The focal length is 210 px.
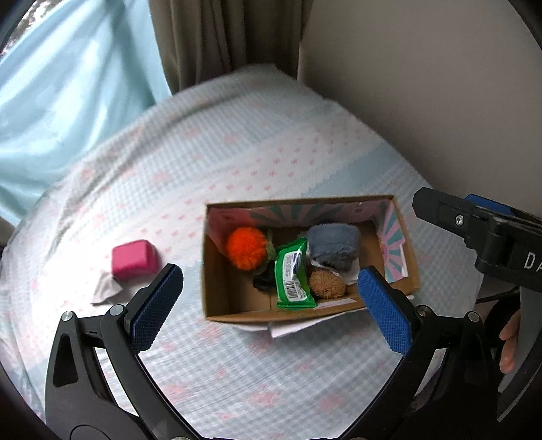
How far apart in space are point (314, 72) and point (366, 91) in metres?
0.26

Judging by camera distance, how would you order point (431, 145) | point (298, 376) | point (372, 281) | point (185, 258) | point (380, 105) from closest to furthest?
point (372, 281)
point (298, 376)
point (185, 258)
point (431, 145)
point (380, 105)

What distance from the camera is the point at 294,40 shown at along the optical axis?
0.63 m

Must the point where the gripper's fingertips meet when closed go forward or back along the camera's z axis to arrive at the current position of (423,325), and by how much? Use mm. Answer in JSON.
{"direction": "back", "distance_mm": 74}

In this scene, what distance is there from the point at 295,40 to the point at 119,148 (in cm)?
77.0

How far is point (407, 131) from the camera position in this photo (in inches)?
20.95

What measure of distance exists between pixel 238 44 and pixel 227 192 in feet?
2.00

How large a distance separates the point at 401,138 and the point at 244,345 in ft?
2.40

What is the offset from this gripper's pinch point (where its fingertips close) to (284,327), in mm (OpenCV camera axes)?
(19, 130, 130)

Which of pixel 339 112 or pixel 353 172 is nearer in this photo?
pixel 353 172

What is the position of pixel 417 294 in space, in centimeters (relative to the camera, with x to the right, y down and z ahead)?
(32.8, 18.8, 35.3)

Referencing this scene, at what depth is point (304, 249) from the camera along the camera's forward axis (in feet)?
1.06

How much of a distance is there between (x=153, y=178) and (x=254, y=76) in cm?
53.0

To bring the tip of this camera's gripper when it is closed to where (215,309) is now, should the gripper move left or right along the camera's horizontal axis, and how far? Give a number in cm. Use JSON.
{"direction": "left", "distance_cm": 8.9}

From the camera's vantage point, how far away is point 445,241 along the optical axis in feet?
1.36

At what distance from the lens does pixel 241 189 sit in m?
0.48

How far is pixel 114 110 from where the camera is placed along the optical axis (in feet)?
2.01

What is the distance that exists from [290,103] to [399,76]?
0.39m

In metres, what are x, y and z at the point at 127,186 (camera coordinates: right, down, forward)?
(-0.402, -0.068, 0.477)

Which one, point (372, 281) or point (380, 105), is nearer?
point (372, 281)

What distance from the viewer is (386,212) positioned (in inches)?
14.06

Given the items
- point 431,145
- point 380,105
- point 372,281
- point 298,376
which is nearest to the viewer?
point 372,281

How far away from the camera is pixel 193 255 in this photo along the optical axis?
1.321 feet

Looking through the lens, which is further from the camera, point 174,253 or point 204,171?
point 204,171

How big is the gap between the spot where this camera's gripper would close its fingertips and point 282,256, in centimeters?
20.8

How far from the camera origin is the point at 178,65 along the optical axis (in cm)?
53.3

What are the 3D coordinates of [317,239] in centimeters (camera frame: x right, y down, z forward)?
(7.6, 4.7, 33.4)
